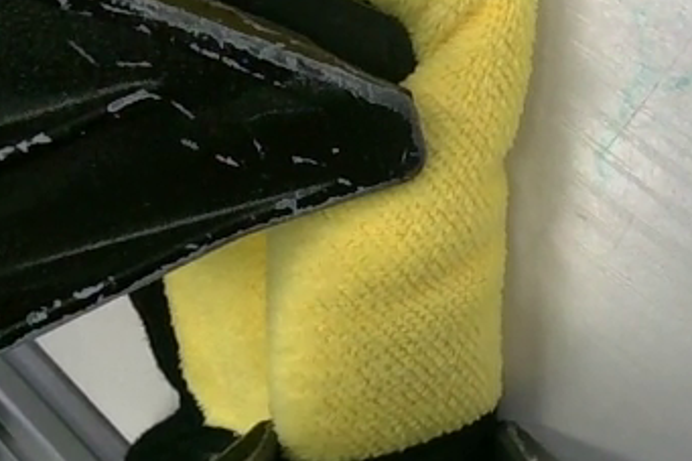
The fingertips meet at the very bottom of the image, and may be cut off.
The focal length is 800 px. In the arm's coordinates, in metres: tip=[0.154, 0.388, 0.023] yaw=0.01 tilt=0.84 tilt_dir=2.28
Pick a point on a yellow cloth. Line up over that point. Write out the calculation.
Yellow cloth: pixel (346, 325)
Where the gripper would land: (388, 439)
Error right in the picture ≈ 0.005 m (measured parallel to the ground, though from here the point appears left of the landing spot)
Error up in the picture ≈ 0.027 m
Picture right, in the arm's axes = (cos(yaw), sin(yaw)) = (cos(0.01), sin(0.01)) = (1.000, 0.010)
Picture up, in the arm's axes = (-sin(yaw), cos(yaw)) = (-0.010, 1.000)
Move = error right × picture right + error up × picture up = 0.005 × (1.000, 0.010) + 0.027 × (-0.010, 1.000) = (0.005, 0.027) m
Target = tip + move = (0.154, 0.388) + (0.005, 0.027) = (0.159, 0.415) m
Length of the move = √(0.005² + 0.027²) = 0.027 m
Already lined up (within 0.02 m)? 0.027 ≥ 0.02, so no
